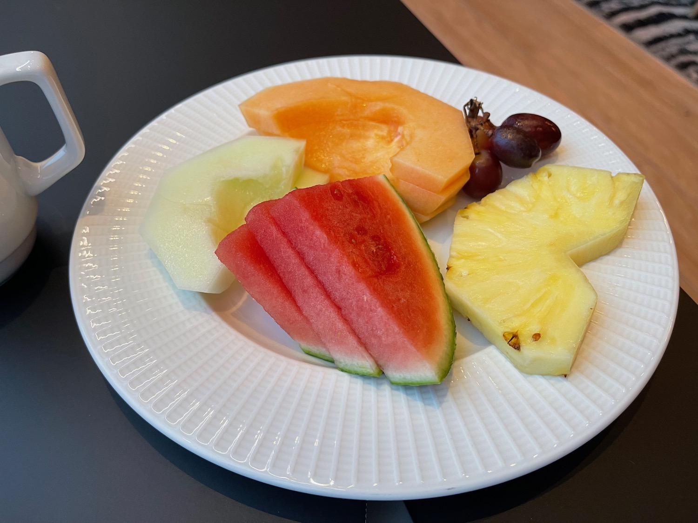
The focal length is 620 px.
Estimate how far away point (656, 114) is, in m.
0.400
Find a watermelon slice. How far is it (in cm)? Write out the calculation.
Pixel: (375, 272)
Edge pixels: (316, 186), (444, 376)
Size in pixels = sqrt((444 - 316)^2 + (376 - 186)^2) = 229 px
True size ≈ 9.5 cm
Distance from the camera = focal length * true size / size in pixels = 620 * 9.5 / 229 = 25.7 cm
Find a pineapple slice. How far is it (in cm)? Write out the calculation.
Pixel: (537, 259)
Edge pixels: (493, 343), (587, 169)
Size in pixels = sqrt((587 - 493)^2 + (343 - 169)^2) = 198 px
True size ≈ 8.6 cm
Distance from the camera = focal length * true size / size in pixels = 620 * 8.6 / 198 = 26.9 cm
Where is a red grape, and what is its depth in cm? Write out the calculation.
Pixel: (537, 129)
Edge pixels: (512, 115), (559, 143)
Size in pixels = sqrt((559 - 512)^2 + (143 - 115)^2) = 55 px
True size ≈ 2.8 cm
Distance from the camera = focal length * true size / size in pixels = 620 * 2.8 / 55 = 31.6 cm
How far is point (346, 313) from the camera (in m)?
0.251
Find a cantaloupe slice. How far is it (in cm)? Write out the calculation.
Pixel: (368, 130)
Edge pixels: (244, 101), (473, 157)
Size in pixels = sqrt((473 - 244)^2 + (157 - 101)^2) = 236 px
True size ≈ 12.4 cm
Distance from the camera = focal length * true size / size in pixels = 620 * 12.4 / 236 = 32.6 cm
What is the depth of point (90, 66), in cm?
43.4
